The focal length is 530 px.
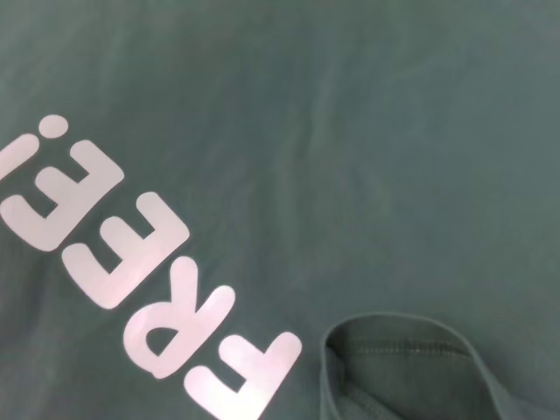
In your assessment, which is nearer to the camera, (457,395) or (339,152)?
(457,395)

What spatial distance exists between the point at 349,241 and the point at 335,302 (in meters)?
0.031

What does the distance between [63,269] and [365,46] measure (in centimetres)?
19.6

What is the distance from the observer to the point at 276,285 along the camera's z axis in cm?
24.7

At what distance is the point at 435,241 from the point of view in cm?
25.9

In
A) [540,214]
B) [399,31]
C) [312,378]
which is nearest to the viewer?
[312,378]

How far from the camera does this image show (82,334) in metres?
0.237

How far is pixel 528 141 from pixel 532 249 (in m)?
0.060

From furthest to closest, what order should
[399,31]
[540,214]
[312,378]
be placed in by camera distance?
[399,31]
[540,214]
[312,378]

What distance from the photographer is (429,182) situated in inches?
10.62

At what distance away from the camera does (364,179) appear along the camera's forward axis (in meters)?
0.269

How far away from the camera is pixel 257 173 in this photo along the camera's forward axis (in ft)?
0.878

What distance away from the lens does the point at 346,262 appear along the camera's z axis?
0.830 feet

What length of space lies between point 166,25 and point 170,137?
70 millimetres

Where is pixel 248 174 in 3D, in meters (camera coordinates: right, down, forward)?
(-0.018, -0.019, 0.267)

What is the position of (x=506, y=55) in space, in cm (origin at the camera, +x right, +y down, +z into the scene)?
(12.3, -8.8, 29.9)

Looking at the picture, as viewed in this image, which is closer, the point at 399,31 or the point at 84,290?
the point at 84,290

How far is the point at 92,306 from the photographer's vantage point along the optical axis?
0.791 ft

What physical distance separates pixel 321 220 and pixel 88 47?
0.518ft

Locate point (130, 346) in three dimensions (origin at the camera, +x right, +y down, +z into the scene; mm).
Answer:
(-68, 60, 236)

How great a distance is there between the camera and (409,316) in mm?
238

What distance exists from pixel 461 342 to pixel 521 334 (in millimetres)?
31

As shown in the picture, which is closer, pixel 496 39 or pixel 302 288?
pixel 302 288
